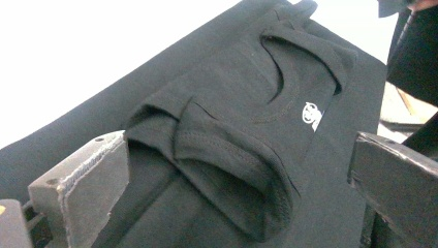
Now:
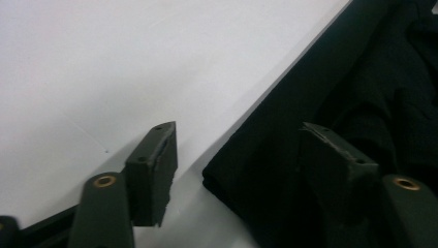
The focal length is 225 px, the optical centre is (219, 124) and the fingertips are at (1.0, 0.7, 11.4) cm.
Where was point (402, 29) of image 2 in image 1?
[255, 34]
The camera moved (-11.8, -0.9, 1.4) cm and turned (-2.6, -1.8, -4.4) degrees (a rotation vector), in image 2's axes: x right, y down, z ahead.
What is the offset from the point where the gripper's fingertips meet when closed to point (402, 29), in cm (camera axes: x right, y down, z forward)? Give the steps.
Same point in image 1: (255, 34)
Lens distortion: small
With the camera's turn undone = (255, 34) rotated by (2.6, 1.8, 4.4) degrees = (270, 25)
Shift in x = 270 - 402 = -132 px
Pixels from centre = 270 - 219 = 51 px
Depth = (focal length * move right - pixels from centre * move ahead) / shift = (225 * (-11.8) - 51 * 1.4) / (-132) = (-2655 - 71.4) / (-132) = -2726.4 / (-132) = 20.7 cm
Right of the camera ~ 17.1 cm
Down from the camera ~ -8.8 cm
Offset = (right, down, depth) - fingertips = (17.1, -8.8, 20.7) - (1.0, 0.7, 11.4) = (16.1, -9.5, 9.3) cm
Between the fingers? no
